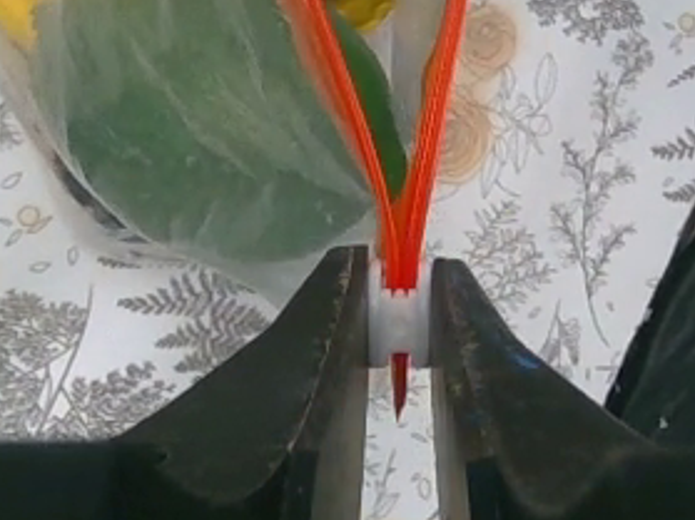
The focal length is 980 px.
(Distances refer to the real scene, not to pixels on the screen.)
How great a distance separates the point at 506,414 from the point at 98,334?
0.310 m

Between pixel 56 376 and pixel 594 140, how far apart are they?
0.231m

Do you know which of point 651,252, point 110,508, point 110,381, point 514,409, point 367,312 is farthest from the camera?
point 651,252

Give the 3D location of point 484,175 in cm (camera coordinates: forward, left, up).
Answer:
(39.2, -5.6, 3.4)

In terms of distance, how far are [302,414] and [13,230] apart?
0.999ft

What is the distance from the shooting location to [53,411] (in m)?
0.379

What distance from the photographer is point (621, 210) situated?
1.325 ft

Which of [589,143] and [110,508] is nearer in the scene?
[110,508]

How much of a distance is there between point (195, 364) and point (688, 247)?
21.1cm

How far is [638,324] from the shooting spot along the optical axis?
0.413 metres

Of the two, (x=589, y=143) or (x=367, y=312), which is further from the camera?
(x=589, y=143)

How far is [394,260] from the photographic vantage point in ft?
0.451

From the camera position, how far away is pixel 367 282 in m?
0.139

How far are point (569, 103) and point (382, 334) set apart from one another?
280 mm

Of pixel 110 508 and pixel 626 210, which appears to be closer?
pixel 110 508

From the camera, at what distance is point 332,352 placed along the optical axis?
0.104m

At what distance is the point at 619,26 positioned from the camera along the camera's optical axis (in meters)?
0.392

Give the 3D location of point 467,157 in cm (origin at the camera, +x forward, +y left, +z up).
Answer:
(39.0, -4.8, 4.1)

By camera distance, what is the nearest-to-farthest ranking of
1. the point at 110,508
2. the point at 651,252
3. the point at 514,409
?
the point at 110,508 < the point at 514,409 < the point at 651,252

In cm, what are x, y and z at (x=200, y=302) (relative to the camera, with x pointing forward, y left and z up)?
(38.1, 5.6, -1.5)

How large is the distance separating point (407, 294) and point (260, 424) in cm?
5.6

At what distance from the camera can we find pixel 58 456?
0.035 metres

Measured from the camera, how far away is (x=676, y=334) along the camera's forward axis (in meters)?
0.418
